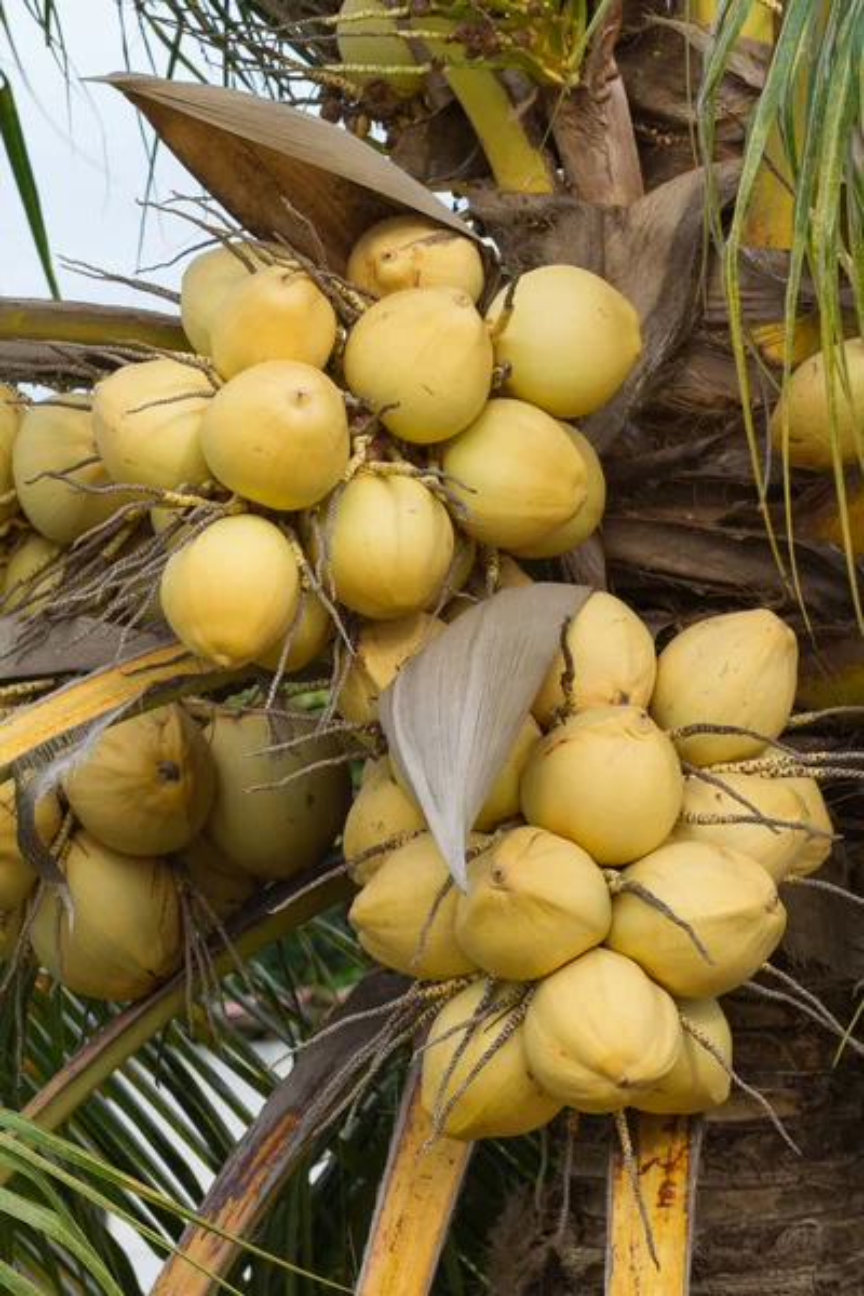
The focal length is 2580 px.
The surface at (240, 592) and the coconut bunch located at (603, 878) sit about 0.5 meters from each other.
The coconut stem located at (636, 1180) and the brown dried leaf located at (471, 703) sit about 0.6 meters from each other.
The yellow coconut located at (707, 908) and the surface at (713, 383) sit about 0.9 meters from each other.
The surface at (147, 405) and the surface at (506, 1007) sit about 0.8 meters from each other.
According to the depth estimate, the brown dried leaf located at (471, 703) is 2.9 meters from the camera.
